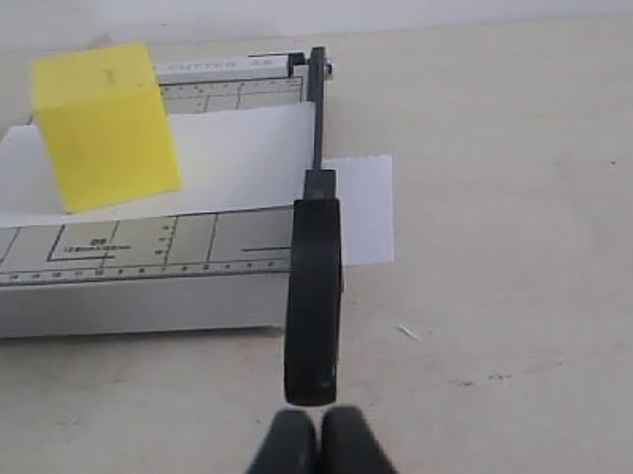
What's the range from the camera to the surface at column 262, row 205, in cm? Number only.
40.2
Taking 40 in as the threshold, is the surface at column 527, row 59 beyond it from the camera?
no
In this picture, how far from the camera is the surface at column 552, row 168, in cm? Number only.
47.3
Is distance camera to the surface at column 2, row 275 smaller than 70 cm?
yes
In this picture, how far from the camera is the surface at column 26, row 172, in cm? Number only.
44.7
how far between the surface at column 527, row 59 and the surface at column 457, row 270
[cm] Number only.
26.0
